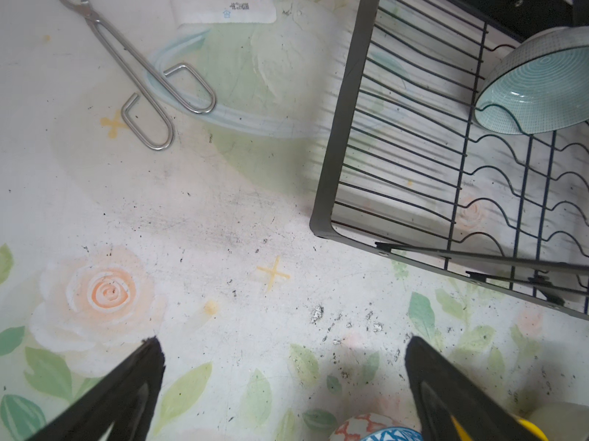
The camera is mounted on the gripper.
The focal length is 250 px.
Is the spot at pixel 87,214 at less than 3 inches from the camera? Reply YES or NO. NO
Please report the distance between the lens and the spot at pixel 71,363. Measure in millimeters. roughly 195 millimeters
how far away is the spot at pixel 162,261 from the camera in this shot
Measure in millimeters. roughly 214 millimeters
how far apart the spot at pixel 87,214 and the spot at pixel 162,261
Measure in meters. roughly 0.070 meters
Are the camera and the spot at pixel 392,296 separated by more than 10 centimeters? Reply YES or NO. YES
